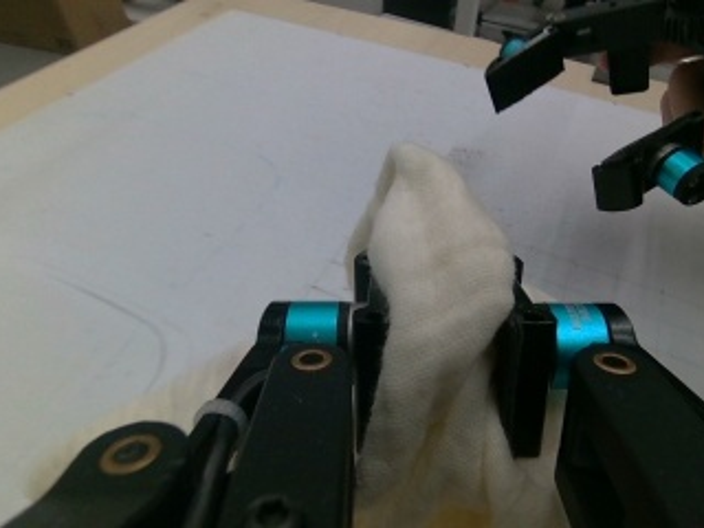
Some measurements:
* **depth of the cloth near (438, 289):** 8.9 centimeters
* **depth of point (58, 152):** 32.6 centimeters
* **depth of point (210, 342):** 22.6 centimeters
* **depth of point (56, 302):** 24.3 centimeters
* **depth of point (337, 104):** 36.5 centimeters
* **depth of point (203, 251):** 26.5 centimeters
* **nearer of point (577, 278) and point (419, 60):** Point (577, 278)
* **measured distance the cloth near (438, 289) to point (337, 104):** 30.5 centimeters
